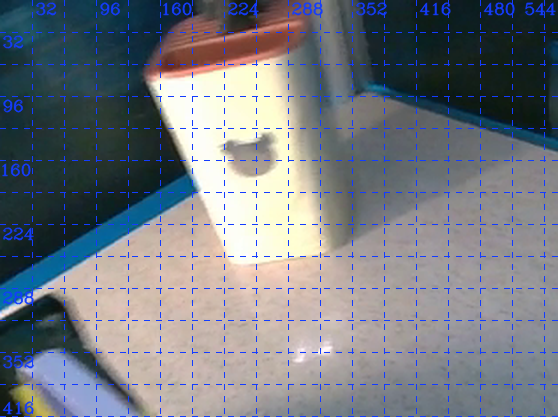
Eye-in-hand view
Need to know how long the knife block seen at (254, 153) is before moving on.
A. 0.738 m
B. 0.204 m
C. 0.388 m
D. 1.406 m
B. 0.204 m
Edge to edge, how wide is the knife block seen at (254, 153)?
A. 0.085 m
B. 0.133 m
B. 0.133 m
